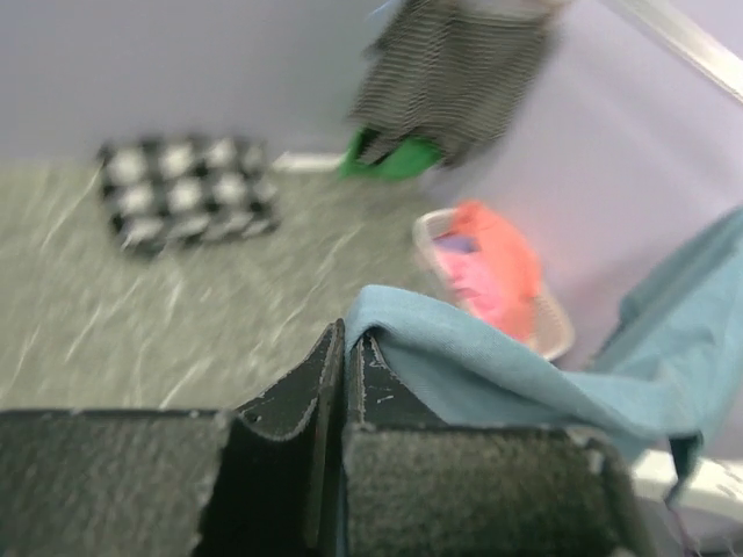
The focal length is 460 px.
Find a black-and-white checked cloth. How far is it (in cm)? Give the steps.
Location: (189, 190)
Opposite edges: (104, 202), (267, 179)
Size in pixels = √((267 - 104)² + (202 - 179)²) = 165 px
True size ≈ 26.8 cm
Distance = focal length · true size / size in pixels = 460 · 26.8 / 165 = 74.7 cm
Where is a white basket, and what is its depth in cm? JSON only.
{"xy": [553, 337], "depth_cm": 89.8}
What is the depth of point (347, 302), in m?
0.798
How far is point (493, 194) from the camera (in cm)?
100.0
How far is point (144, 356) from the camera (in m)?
0.590
